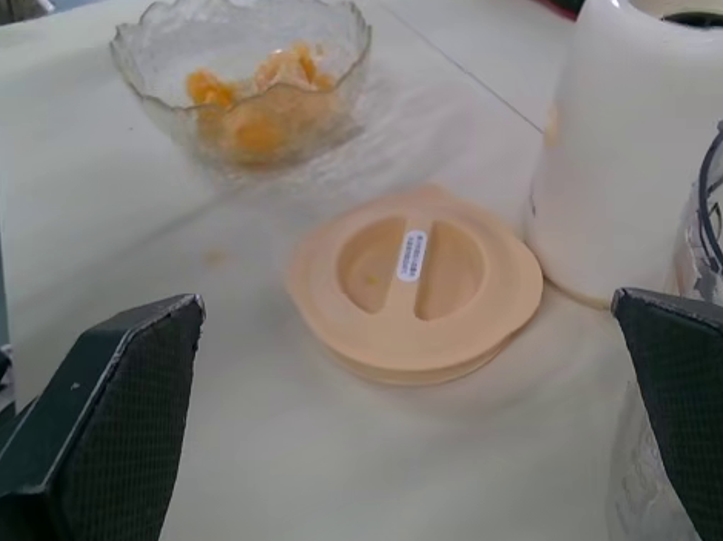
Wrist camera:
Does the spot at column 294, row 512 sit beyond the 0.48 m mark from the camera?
No
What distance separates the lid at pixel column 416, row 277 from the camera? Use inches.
The lid at pixel column 416, row 277 sits about 12 in away.
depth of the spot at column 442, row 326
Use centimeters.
Estimated at 30 cm.
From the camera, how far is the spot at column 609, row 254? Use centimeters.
Maybe 30 cm.
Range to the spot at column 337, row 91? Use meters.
It's 0.40 m away.
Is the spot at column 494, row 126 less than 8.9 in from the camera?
No
